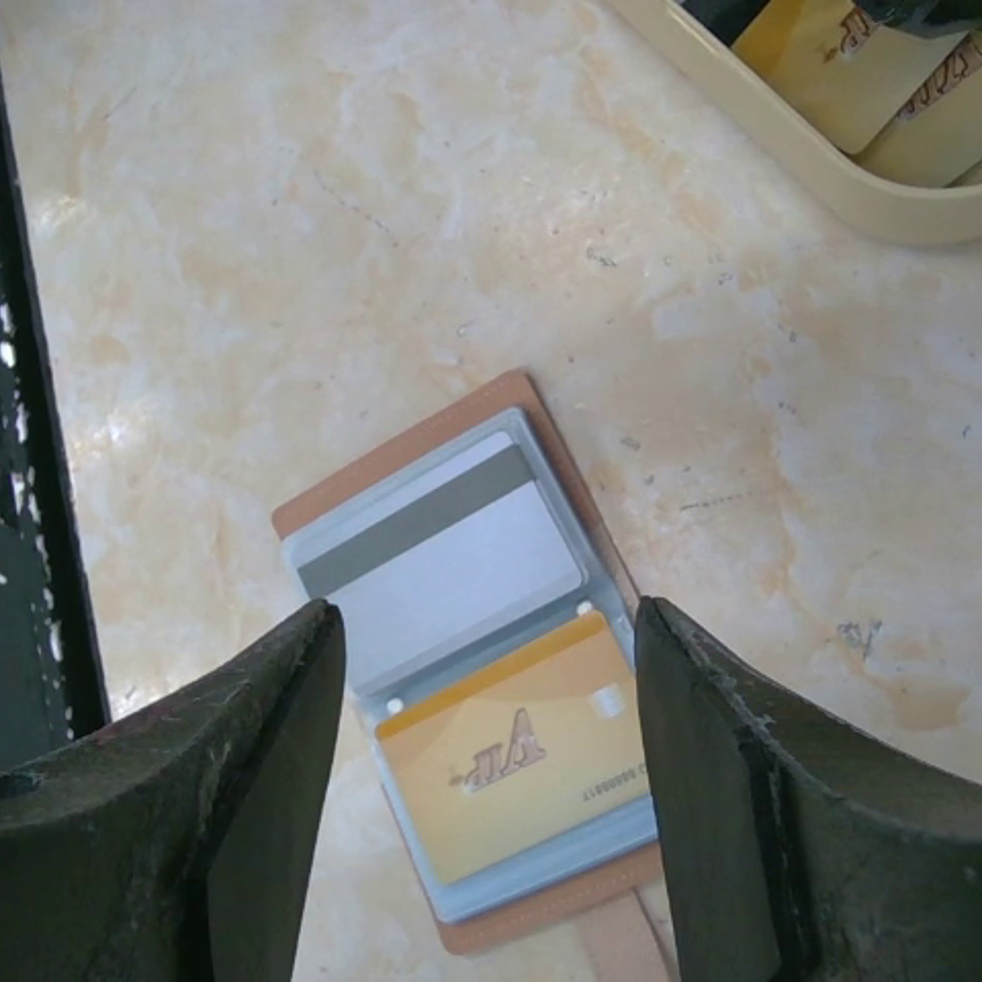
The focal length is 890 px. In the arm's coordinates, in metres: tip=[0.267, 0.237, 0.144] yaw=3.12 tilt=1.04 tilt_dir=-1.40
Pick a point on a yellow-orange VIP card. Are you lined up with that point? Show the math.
Yellow-orange VIP card: at (514, 751)
Going straight down, the gripper lands at: (621, 621)
Gap right in the picture ≈ -0.033 m
Gap up in the picture ≈ -0.040 m
Picture right, in the arm's axes = (cos(yaw), sin(yaw)) = (cos(3.12), sin(3.12)) = (-1.000, 0.022)
Picture up, in the arm's axes = (-sin(yaw), cos(yaw)) = (-0.022, -1.000)
Move = gap right × picture right + gap up × picture up = -0.033 × (-1.000, 0.022) + (-0.040) × (-0.022, -1.000) = (0.034, 0.039) m
Goal = tip + move = (0.267, 0.237) + (0.034, 0.039) = (0.301, 0.276) m
Distance to move = √(0.034² + 0.039²) = 0.052 m
Lined up (within 0.02 m)? 0.052 ≥ 0.02, so no
